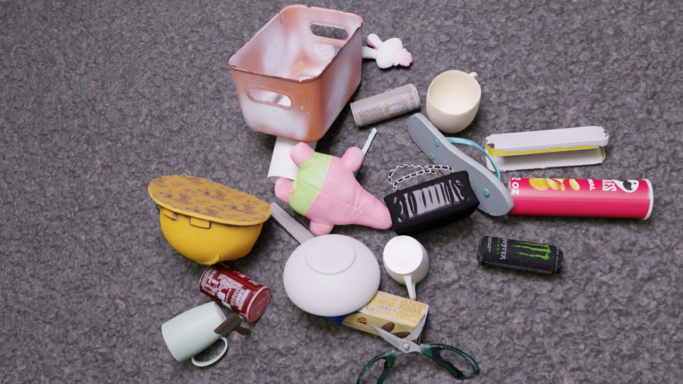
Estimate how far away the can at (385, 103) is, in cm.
100.1
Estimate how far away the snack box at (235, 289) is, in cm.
94.3
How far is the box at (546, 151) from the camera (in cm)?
90.7
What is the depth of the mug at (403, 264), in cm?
87.3
